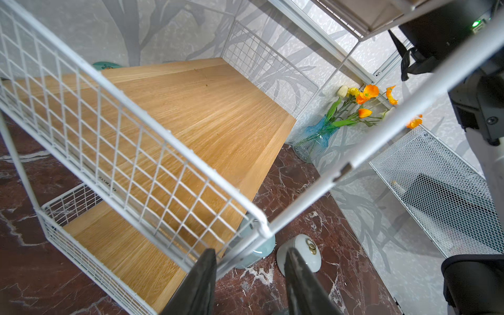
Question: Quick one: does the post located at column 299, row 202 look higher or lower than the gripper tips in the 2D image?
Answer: Higher

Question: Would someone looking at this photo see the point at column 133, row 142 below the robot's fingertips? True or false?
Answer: False

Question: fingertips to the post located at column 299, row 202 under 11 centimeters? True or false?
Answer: True

